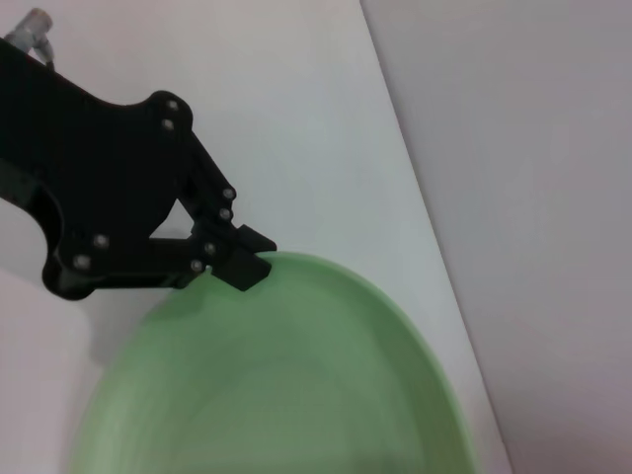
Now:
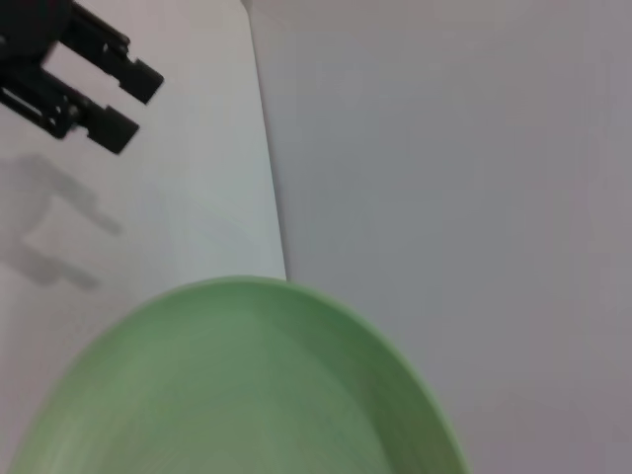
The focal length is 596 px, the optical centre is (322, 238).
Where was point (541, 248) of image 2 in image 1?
out of view
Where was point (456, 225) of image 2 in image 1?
out of view
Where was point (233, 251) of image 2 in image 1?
[372, 192]
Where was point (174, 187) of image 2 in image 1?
[297, 134]
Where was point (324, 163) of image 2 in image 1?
[457, 68]
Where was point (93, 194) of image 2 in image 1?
[220, 165]
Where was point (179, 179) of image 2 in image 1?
[300, 123]
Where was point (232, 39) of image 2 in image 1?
out of view
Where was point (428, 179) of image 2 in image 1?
[604, 70]
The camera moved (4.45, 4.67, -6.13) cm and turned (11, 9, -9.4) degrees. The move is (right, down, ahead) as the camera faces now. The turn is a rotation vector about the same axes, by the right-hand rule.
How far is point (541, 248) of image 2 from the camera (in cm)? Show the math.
In image 1: out of view, so can't triangulate
Depth ≈ 43.7 cm
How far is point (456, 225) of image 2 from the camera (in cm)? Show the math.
In image 1: out of view, so can't triangulate
Depth ≈ 49.0 cm
